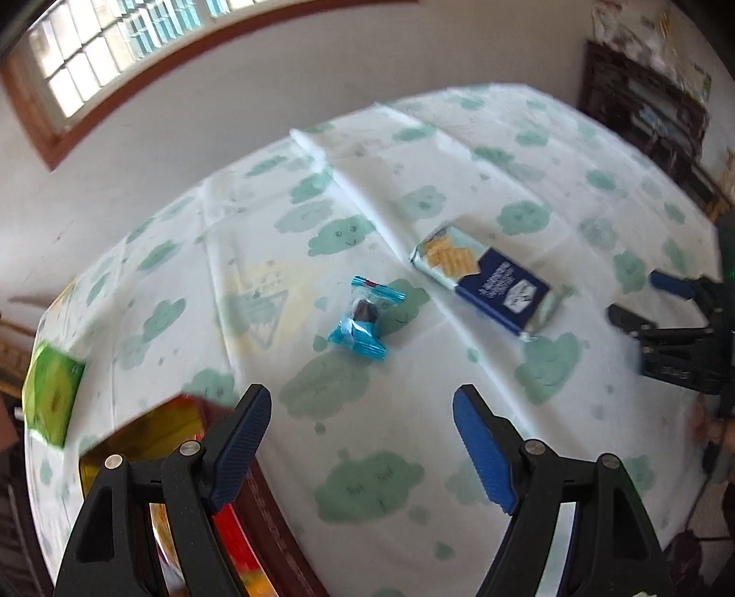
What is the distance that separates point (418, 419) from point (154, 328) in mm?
278

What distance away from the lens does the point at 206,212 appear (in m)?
0.343

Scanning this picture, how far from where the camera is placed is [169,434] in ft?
0.603

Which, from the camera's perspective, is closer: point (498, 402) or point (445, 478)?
point (445, 478)

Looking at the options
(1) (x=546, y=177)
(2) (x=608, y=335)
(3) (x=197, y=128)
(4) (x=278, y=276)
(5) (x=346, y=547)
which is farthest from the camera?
(3) (x=197, y=128)

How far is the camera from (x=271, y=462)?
0.171m

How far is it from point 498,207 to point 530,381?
0.587 feet

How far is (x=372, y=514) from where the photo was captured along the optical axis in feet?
0.479

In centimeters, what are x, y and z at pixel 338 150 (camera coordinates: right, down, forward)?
(-3.7, -19.8, 35.4)

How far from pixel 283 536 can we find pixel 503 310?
21.2 cm

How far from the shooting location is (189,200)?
0.380 meters

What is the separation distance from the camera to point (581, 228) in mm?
240

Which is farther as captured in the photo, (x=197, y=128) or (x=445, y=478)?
(x=197, y=128)

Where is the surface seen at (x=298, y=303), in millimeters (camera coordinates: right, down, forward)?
(-57, 4, 239)

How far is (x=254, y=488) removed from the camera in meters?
0.144

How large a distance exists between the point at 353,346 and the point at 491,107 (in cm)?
49.7

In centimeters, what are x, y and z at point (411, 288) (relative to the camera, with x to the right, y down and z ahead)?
(3.5, -0.8, 23.0)

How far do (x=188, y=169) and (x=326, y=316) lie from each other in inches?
41.29

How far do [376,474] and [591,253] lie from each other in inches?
10.74

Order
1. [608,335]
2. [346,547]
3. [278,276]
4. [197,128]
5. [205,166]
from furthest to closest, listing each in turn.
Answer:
[205,166] → [197,128] → [278,276] → [608,335] → [346,547]

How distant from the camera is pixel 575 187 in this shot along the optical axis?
0.902ft

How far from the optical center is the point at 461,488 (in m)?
0.147

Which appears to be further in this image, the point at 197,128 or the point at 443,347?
the point at 197,128
